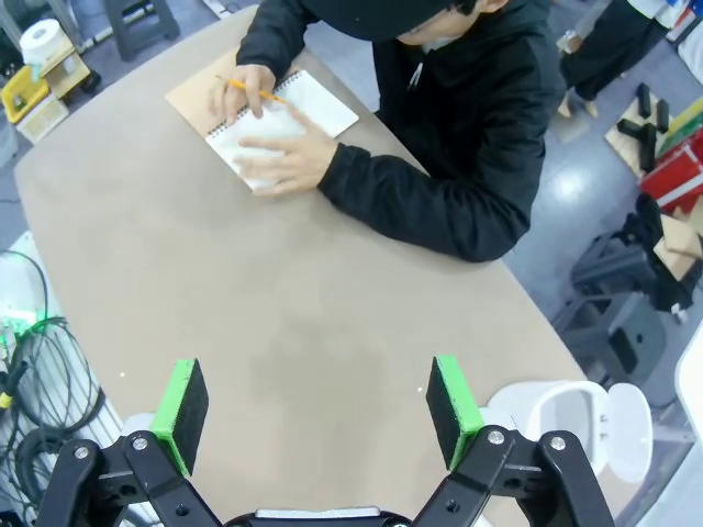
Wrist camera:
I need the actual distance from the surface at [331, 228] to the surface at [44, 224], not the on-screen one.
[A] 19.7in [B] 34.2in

[A] 19.7in

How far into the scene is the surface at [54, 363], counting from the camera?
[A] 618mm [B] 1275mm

[A] 618mm

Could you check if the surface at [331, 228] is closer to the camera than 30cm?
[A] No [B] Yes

[A] No

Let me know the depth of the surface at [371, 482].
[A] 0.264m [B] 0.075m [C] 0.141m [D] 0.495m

[D] 0.495m

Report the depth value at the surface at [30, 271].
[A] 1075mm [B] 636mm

[B] 636mm

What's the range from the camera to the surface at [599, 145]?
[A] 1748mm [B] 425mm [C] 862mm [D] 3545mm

[A] 1748mm

